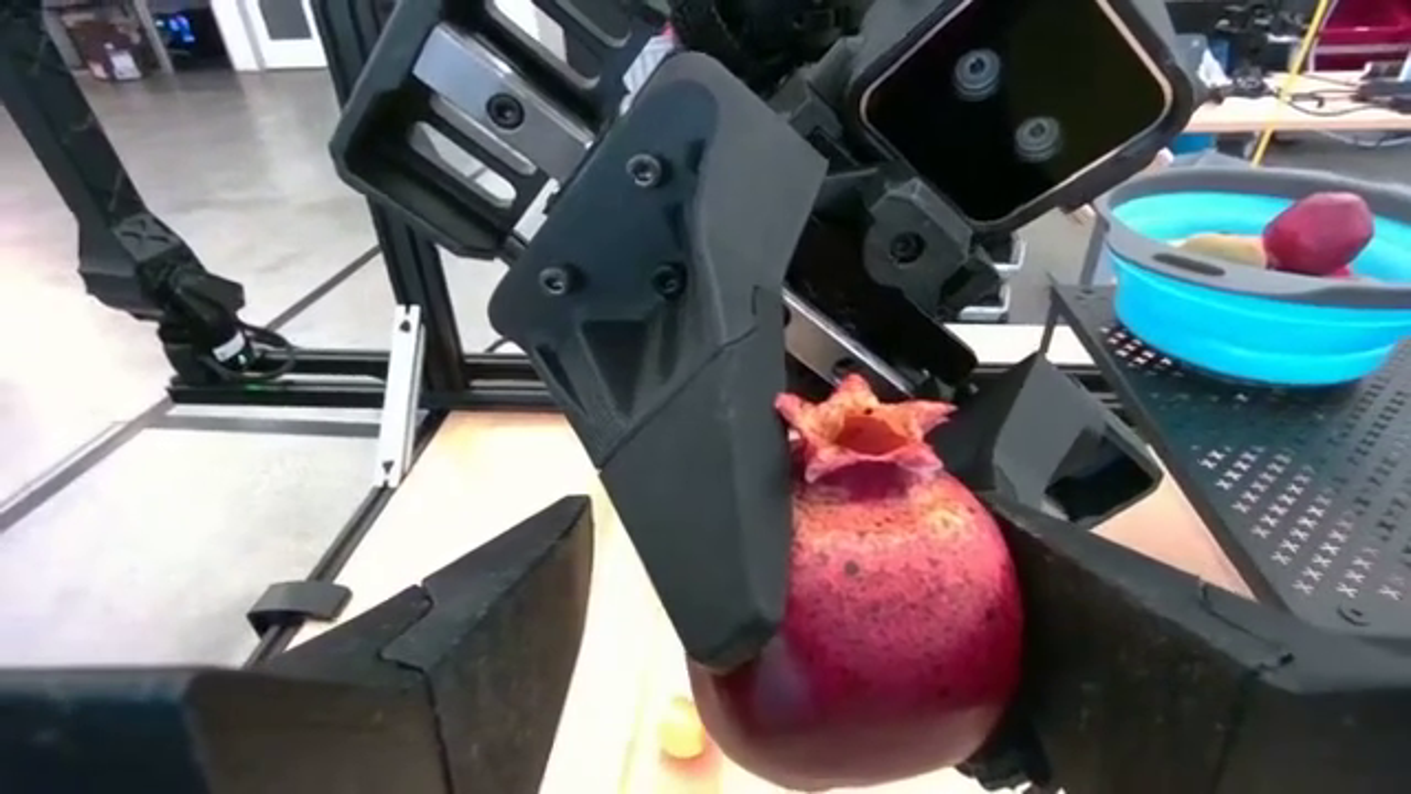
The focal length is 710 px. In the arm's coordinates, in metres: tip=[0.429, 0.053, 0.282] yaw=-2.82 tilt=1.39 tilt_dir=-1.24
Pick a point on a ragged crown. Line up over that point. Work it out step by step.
Ragged crown: at (865, 426)
Spot straight below the gripper: (777, 520)
Gap right in the image ≈ 0.010 m
Gap up in the image ≈ -0.012 m, after correcting for the viewing angle (in raw pixels, the point is above the landing spot)
Image right, in the arm's axes = (cos(yaw), sin(yaw)) = (cos(-2.82), sin(-2.82)) = (-0.949, -0.316)
Image up, in the arm's axes = (-sin(yaw), cos(yaw)) = (0.316, -0.949)
Move = gap right × image right + gap up × image up = 0.010 × (-0.949, -0.316) + (-0.012) × (0.316, -0.949) = (-0.013, 0.008) m
Target = tip + move = (0.429, 0.053) + (-0.013, 0.008) = (0.416, 0.061) m
Distance to move = √((-0.013)² + 0.008²) = 0.015 m
Lined up already (within 0.02 m)? 0.015 < 0.02, so yes
